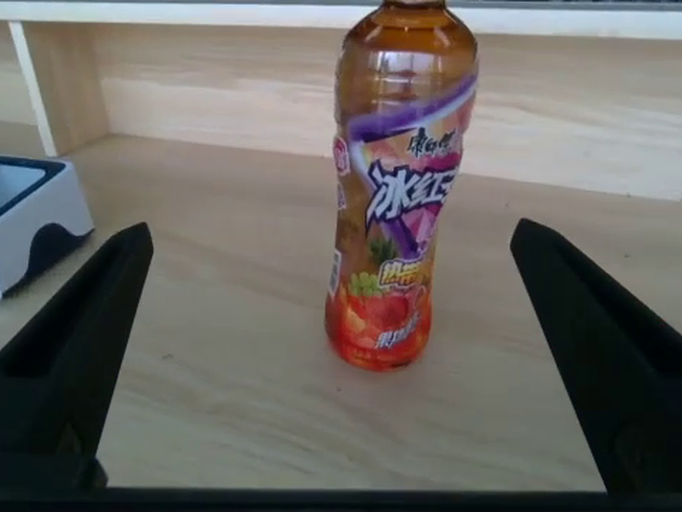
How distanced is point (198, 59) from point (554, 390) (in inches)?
20.32

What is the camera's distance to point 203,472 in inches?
7.98

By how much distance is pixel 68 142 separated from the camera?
570mm

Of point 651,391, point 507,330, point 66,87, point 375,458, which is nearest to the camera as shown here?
point 651,391

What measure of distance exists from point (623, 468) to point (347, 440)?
0.513 feet

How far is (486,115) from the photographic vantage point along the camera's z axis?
49.9cm

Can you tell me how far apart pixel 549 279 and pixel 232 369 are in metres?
0.193

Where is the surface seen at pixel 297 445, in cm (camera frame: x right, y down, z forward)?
(-2.1, 9.1, 22.1)

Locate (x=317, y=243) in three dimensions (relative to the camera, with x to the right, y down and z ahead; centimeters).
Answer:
(-2.1, -1.0, 39.1)

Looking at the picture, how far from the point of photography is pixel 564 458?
0.227 metres

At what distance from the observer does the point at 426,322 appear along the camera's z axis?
10.47 inches

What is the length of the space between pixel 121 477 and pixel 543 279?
0.192 meters

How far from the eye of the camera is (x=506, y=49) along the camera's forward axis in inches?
18.19

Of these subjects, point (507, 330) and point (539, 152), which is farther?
point (539, 152)

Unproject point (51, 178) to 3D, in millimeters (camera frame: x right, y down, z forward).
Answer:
(-226, -61, 343)

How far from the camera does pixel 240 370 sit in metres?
0.259

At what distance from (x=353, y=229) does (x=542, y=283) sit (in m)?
0.116

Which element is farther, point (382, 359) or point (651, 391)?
point (382, 359)

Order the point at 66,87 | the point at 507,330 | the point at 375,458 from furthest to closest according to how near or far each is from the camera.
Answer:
1. the point at 66,87
2. the point at 507,330
3. the point at 375,458

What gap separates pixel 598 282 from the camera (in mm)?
101

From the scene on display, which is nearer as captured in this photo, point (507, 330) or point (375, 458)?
point (375, 458)

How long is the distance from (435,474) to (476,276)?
17.3 centimetres

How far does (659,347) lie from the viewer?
8.7 centimetres
